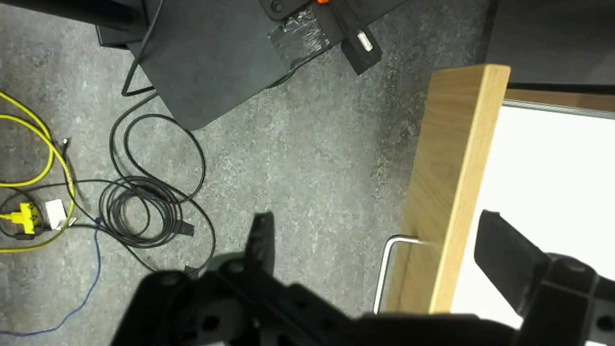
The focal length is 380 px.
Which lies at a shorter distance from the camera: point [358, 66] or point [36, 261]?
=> point [358, 66]
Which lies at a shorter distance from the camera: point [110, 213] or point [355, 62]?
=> point [355, 62]
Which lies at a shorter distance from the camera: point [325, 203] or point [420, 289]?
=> point [420, 289]
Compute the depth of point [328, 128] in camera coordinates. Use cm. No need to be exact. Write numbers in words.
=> one hundred fourteen centimetres
